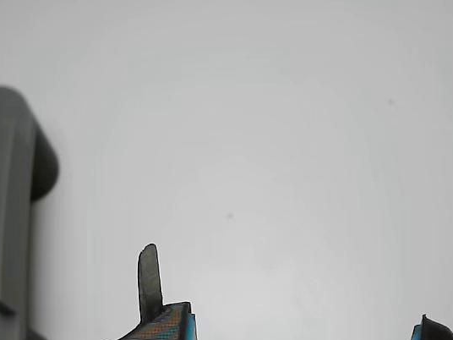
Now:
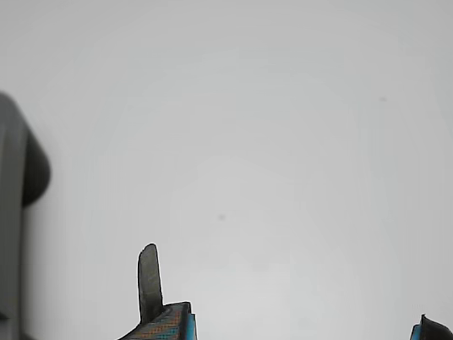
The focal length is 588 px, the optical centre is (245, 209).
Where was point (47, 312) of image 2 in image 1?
[54, 309]
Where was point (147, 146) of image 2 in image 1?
[156, 145]
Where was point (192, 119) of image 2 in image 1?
[201, 118]
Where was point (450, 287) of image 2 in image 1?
out of view
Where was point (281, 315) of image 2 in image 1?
[288, 315]
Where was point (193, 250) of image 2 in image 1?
[201, 249]
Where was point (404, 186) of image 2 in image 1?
[411, 189]
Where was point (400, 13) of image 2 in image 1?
[409, 16]
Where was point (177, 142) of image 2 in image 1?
[187, 141]
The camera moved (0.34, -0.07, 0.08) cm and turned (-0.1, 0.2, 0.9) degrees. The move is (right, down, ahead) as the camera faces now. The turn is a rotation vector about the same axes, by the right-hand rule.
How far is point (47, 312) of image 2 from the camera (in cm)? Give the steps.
In image 1: (54, 309)
Lens distortion: too large to triangulate
Depth by eye ≈ 29.3 cm
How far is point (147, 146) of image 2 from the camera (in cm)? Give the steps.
In image 1: (156, 145)
Lens distortion: small
Without the rotation = (156, 145) rotated by (0.1, -0.2, -0.9) degrees = (153, 145)
Disparity in x = 153 - 147 = 6 px, too small to triangulate
Depth by eye ≈ 33.4 cm
